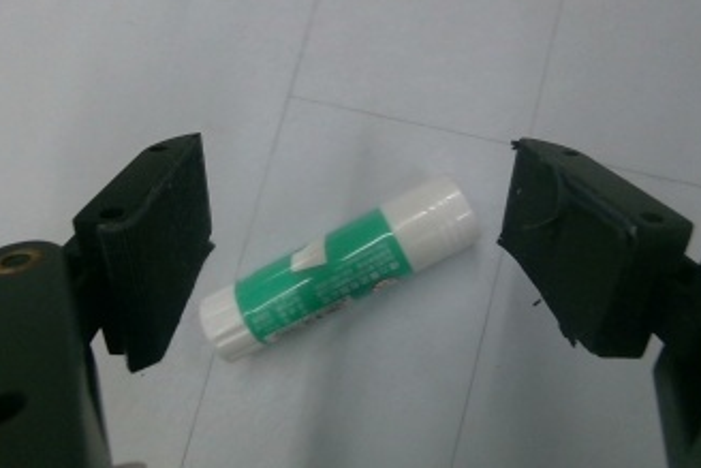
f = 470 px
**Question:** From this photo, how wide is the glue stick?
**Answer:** Close to 0.02 m.

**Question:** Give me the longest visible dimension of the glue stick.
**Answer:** Approximately 0.09 m.

